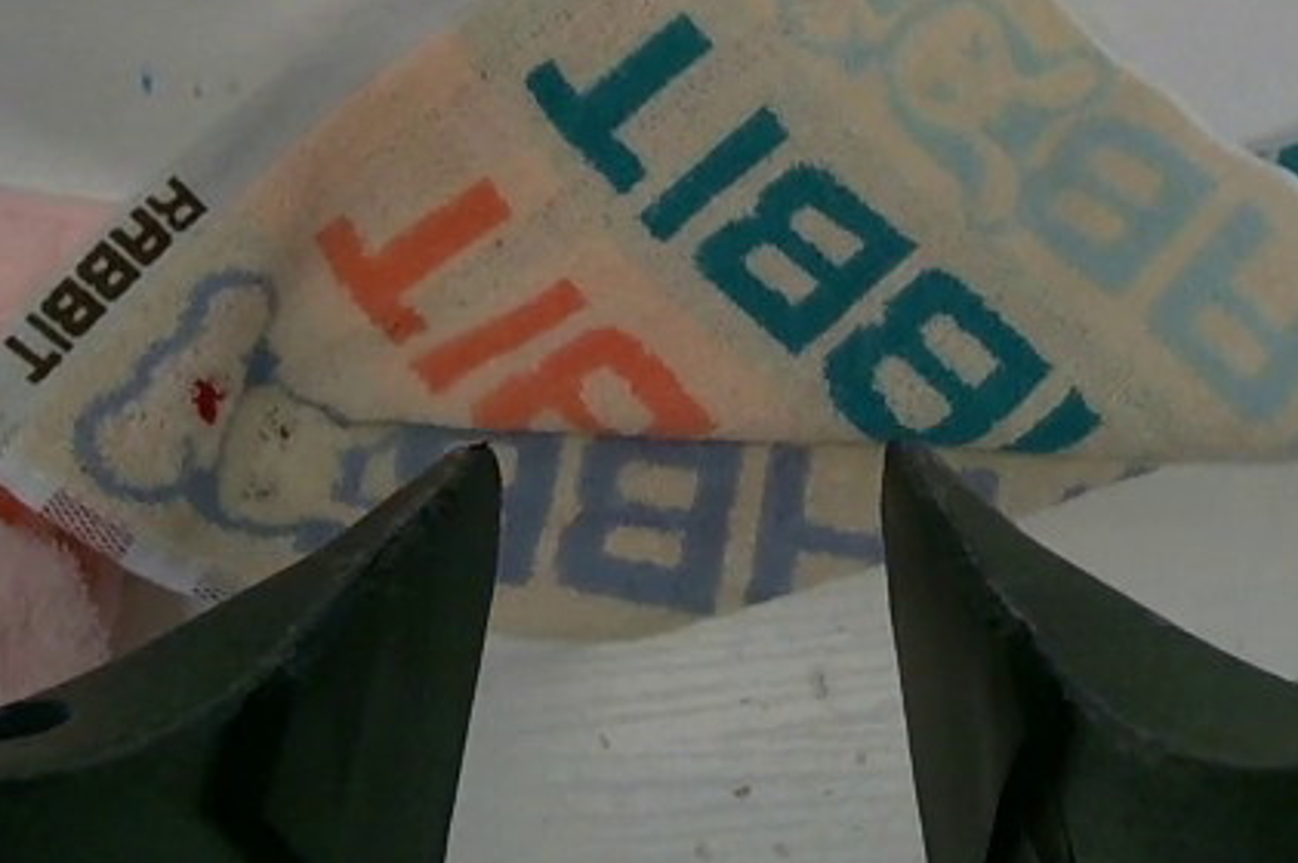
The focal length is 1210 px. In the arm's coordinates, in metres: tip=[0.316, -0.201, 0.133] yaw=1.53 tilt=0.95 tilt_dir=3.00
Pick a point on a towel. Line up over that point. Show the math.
Towel: pixel (722, 171)
Where the gripper would land: (637, 430)
Error right in the image ≈ 0.019 m
Error up in the image ≈ 0.059 m
Image right, in the arm's axes = (cos(yaw), sin(yaw)) = (cos(1.53), sin(1.53)) = (0.041, 0.999)
Image up, in the arm's axes = (-sin(yaw), cos(yaw)) = (-0.999, 0.041)
Move = error right × image right + error up × image up = 0.019 × (0.041, 0.999) + 0.059 × (-0.999, 0.041) = (-0.058, 0.021) m
Target = tip + move = (0.316, -0.201) + (-0.058, 0.021) = (0.258, -0.180) m
Length of the move = √((-0.058)² + 0.021²) = 0.062 m
Lined up to begin with (within 0.02 m)? 0.062 ≥ 0.02, so no
